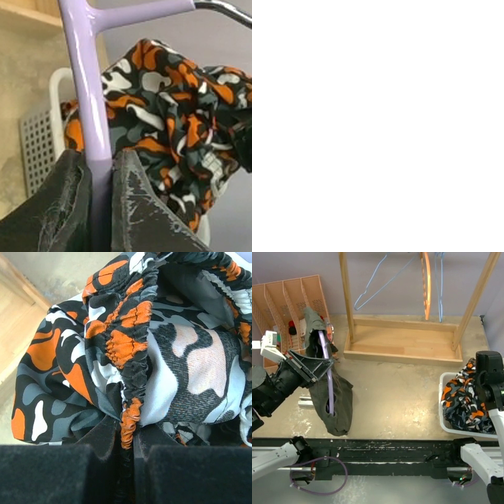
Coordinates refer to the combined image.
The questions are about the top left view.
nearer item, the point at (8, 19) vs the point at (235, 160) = The point at (235, 160).
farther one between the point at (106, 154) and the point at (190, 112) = The point at (190, 112).
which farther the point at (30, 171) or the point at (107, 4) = The point at (107, 4).
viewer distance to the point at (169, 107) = 67 centimeters.
